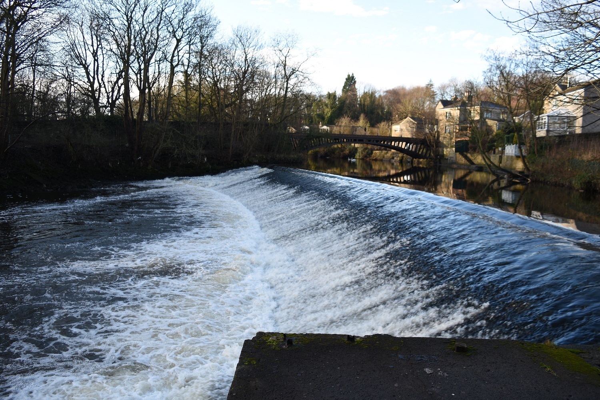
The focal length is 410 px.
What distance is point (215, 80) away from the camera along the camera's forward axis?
112ft

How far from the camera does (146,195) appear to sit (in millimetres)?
19766

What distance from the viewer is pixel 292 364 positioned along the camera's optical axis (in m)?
3.11

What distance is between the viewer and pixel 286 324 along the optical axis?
600cm

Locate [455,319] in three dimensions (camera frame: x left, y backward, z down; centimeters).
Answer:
(-180, -471, 139)

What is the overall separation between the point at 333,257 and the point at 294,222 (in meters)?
3.65

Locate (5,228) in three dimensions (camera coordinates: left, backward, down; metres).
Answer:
(8.33, -11.52, 0.81)

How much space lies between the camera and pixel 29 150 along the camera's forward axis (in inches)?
867

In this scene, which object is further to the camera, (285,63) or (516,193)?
(285,63)

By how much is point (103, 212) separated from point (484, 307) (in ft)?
43.9

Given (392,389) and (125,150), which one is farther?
(125,150)

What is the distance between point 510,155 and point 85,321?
3468cm

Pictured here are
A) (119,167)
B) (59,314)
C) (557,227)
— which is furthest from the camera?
(119,167)

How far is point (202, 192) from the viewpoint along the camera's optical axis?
70.6ft

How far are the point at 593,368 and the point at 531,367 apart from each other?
41 cm

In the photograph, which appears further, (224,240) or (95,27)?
(95,27)

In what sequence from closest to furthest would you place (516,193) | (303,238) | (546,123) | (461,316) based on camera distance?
(461,316) → (303,238) → (516,193) → (546,123)

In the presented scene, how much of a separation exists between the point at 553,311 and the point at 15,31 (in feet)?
58.3

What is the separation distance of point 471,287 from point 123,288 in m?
5.48

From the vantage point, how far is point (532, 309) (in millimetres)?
4453

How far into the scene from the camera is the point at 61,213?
1398 cm

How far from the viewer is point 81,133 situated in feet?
84.7

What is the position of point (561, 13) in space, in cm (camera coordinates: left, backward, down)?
(-361, -564, -258)
